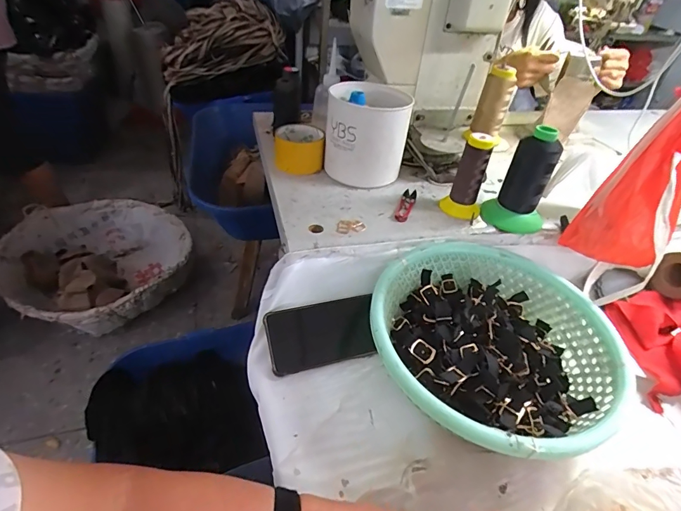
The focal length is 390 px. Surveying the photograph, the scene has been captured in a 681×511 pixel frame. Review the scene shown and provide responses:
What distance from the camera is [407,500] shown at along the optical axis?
0.376m

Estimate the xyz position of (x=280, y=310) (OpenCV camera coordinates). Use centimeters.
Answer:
(-7.7, 7.1, 50.6)

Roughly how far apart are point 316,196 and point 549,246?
1.208 ft

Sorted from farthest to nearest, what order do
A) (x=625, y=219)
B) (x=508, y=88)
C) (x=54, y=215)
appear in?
(x=54, y=215) → (x=508, y=88) → (x=625, y=219)

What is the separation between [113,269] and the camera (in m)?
1.633

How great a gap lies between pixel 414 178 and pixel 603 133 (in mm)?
560

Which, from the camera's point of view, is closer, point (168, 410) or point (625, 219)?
point (625, 219)

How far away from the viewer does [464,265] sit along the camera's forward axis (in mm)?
549

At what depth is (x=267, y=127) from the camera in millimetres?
931

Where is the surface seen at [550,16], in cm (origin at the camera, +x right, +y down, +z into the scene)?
(54.0, -61.3, 100.8)

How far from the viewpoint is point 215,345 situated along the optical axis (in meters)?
1.345

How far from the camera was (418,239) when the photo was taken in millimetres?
538

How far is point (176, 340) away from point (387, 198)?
3.262 ft

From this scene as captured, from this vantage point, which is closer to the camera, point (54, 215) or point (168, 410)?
point (168, 410)

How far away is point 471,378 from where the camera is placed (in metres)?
0.399

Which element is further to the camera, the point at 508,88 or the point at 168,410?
the point at 168,410

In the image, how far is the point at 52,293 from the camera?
57.22 inches

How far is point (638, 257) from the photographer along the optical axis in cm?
49.7

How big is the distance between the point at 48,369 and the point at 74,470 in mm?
1387

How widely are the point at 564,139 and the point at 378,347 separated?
710 mm

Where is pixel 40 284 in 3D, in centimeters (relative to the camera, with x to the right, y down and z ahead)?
(-114.8, 11.1, 150.4)

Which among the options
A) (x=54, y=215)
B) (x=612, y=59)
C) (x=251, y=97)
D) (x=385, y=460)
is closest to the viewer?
(x=385, y=460)

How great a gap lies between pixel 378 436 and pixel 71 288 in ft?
4.846
